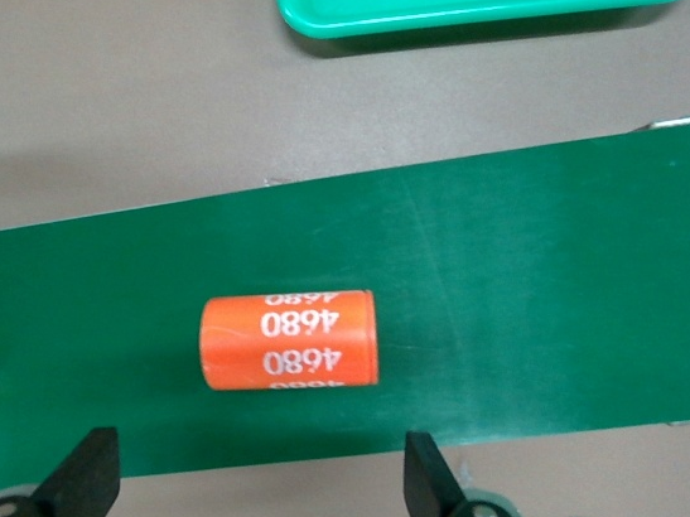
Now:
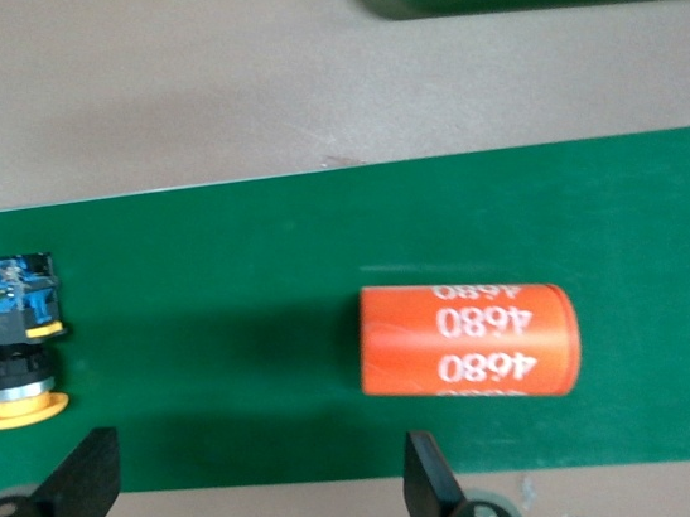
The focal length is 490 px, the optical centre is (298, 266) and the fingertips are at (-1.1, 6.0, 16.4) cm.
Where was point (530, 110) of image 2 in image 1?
[447, 132]
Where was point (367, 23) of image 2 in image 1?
[301, 61]
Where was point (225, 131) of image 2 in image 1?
[180, 160]
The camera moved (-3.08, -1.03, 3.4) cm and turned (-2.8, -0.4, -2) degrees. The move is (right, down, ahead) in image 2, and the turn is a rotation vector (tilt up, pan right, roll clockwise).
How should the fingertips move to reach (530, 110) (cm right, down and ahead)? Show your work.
Same point in image 1: (447, 132)
Lens distortion: small
With the camera's turn undone = (447, 132) rotated by (2.8, 0.4, 2) degrees = (458, 111)
Disparity in x = 458 - 530 = -72 px
Pixels from centre = 458 - 298 = 160 px
Depth = (focal length × move right - pixels from centre × move ahead) / disparity = (490 × (-3.08) - 160 × 3.4) / (-72) = (-1509.2 - 544) / (-72) = -2053.2 / (-72) = 28.5 cm
Right of the camera ≈ 13.6 cm
Down from the camera ≈ -9.2 cm
Offset = (right, down, depth) - fingertips = (13.6, -9.2, 28.5) - (-1.1, 6.0, 16.4) = (14.7, -15.2, 12.1) cm
Between the fingers? no
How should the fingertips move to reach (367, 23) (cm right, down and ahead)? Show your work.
Same point in image 1: (301, 61)
Lens distortion: small
With the camera's turn undone = (301, 61) rotated by (2.8, 0.4, 2) degrees = (312, 33)
Disparity in x = 312 - 367 = -55 px
Pixels from centre = 312 - 298 = 14 px
Depth = (focal length × move right - pixels from centre × move ahead) / disparity = (490 × (-3.08) - 14 × 3.4) / (-55) = (-1509.2 - 47.6) / (-55) = -1556.8 / (-55) = 28.3 cm
Right of the camera ≈ 4.1 cm
Down from the camera ≈ -14.2 cm
Offset = (right, down, depth) - fingertips = (4.1, -14.2, 28.3) - (-1.1, 6.0, 16.4) = (5.2, -20.2, 11.9) cm
Between the fingers? no
